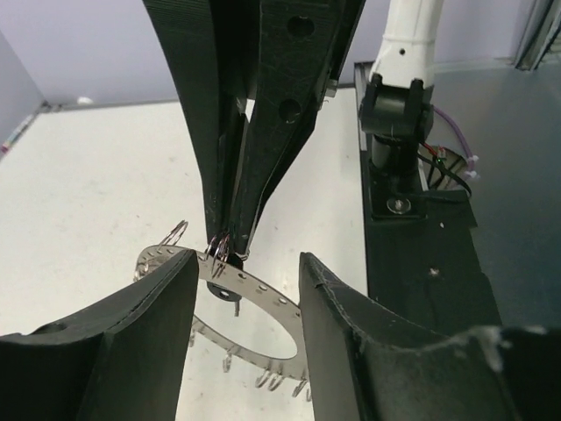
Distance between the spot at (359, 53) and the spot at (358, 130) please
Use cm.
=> 22.3 centimeters
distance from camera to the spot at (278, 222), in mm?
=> 535 millimeters
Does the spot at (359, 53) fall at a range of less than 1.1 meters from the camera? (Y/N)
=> Y
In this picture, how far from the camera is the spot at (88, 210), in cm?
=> 60.4 centimeters
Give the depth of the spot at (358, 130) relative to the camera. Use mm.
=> 642 millimeters
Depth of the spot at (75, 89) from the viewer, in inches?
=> 34.6 inches
